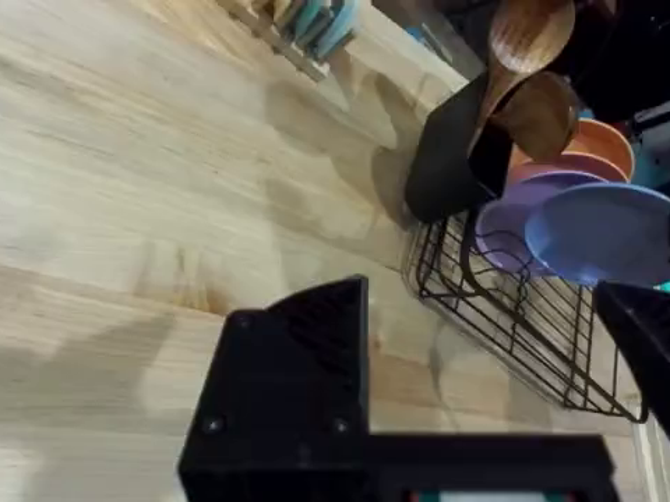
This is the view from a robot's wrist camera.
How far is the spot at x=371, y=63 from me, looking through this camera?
~60.1 cm
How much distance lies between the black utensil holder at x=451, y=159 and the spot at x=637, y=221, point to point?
~22.2 cm
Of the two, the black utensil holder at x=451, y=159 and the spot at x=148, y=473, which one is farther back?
The black utensil holder at x=451, y=159
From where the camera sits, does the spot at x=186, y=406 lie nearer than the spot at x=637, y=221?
Yes
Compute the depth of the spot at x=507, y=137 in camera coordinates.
~48.3 cm
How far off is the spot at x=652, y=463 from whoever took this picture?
~82.1 cm
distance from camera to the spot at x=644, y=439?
~81.9 cm
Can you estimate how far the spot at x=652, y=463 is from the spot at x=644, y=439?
~4.5 cm
